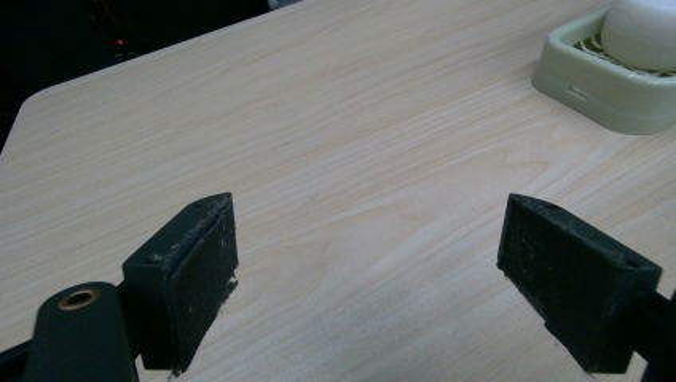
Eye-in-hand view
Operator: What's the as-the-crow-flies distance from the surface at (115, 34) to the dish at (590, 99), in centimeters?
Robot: Looks like 99.0 cm.
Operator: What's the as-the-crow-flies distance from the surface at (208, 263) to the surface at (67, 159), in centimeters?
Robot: Looks like 28.6 cm.
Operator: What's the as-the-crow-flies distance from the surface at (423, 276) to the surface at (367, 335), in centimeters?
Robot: Looks like 3.9 cm.
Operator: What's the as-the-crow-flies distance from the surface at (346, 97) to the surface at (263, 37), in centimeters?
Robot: Looks like 16.3 cm.
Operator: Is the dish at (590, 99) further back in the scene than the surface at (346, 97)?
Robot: No.
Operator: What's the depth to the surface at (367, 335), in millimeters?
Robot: Approximately 153 mm.
